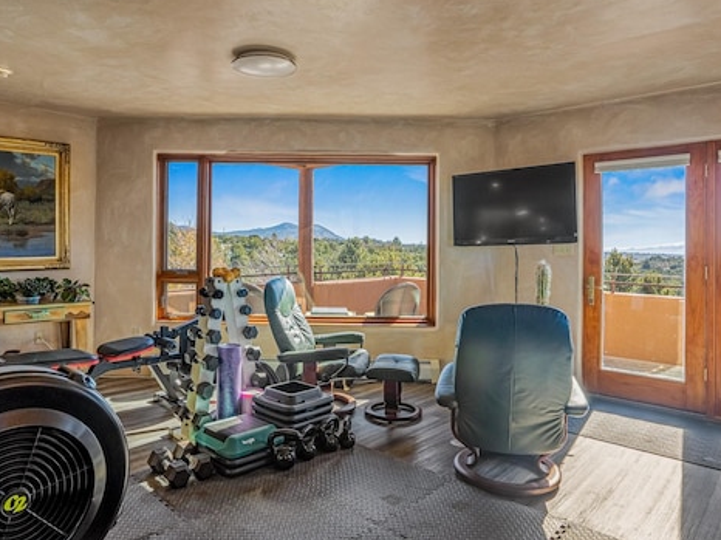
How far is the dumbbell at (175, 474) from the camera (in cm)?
277.3
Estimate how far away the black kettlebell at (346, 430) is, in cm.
331.2
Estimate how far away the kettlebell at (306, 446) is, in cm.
311.7
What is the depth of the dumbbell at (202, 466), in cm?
287.5
